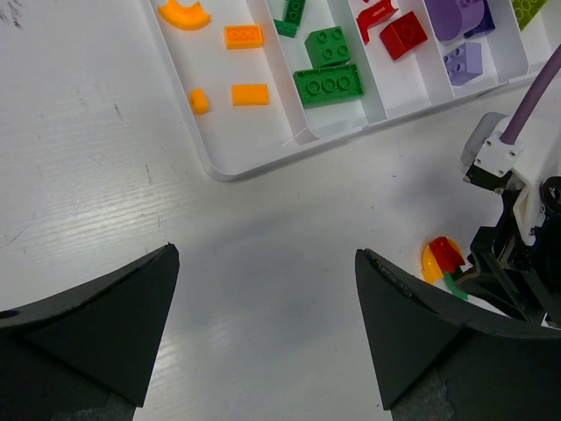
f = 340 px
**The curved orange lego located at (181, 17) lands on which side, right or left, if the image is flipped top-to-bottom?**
Left.

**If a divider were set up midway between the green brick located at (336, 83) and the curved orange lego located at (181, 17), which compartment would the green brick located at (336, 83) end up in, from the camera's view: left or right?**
Right.

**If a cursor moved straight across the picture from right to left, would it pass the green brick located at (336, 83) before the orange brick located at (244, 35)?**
Yes.

